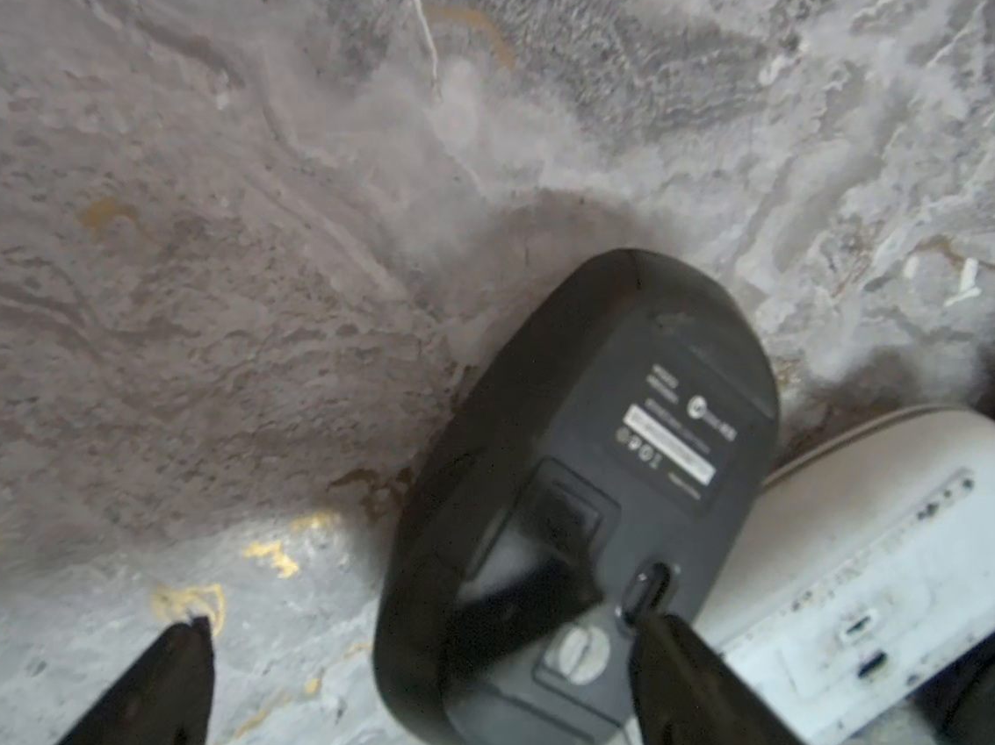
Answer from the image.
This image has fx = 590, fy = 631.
claw tip to the white mouse at pixel 871,549 distance: 0.101 meters
